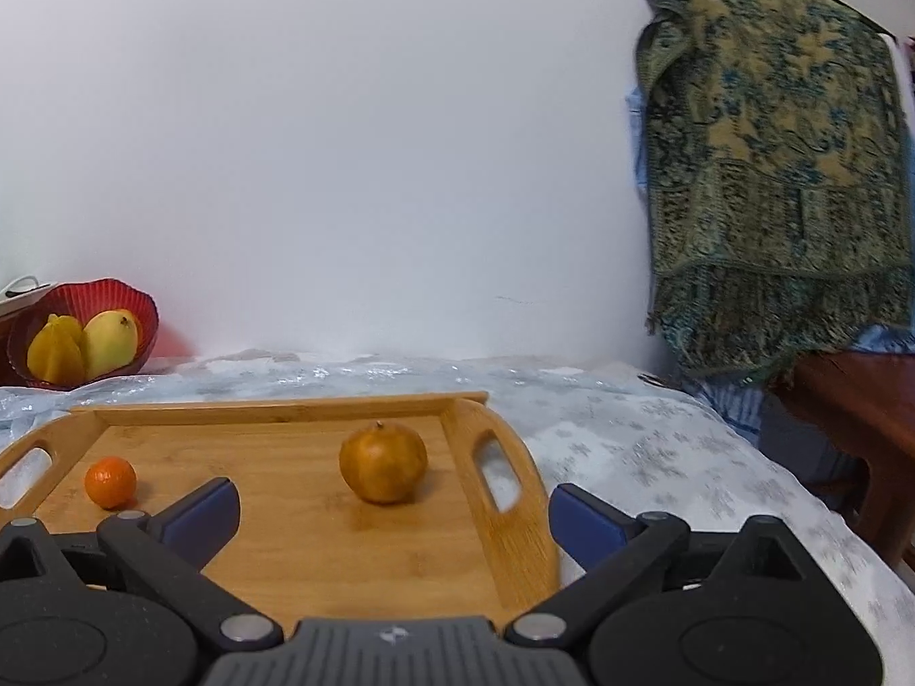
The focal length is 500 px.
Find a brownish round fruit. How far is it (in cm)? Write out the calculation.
Location: (383, 464)
Endpoints: (339, 463), (428, 463)
Size in the image = 428 - 339 = 89 px
True size: about 5.3 cm
Distance from the camera = focal length * true size / size in the image = 500 * 5.3 / 89 = 29.8 cm
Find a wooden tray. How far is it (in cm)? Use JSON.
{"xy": [294, 559], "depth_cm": 25.3}
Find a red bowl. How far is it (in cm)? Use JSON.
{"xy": [85, 337], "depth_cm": 51.9}
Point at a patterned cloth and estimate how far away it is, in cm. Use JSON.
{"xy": [773, 169], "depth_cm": 52.3}
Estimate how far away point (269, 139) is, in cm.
63.7
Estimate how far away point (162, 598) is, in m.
0.06
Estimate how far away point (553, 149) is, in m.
0.64
